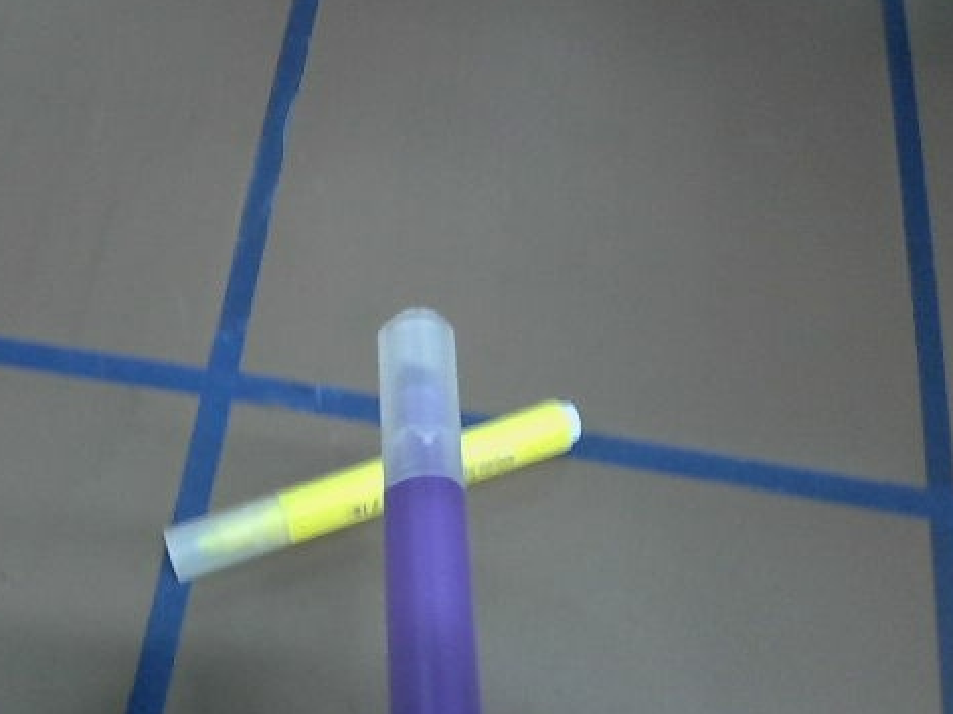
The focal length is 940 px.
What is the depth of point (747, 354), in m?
0.322
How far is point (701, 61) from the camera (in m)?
0.371
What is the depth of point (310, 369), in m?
0.310
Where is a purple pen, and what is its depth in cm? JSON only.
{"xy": [429, 569], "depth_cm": 15.9}
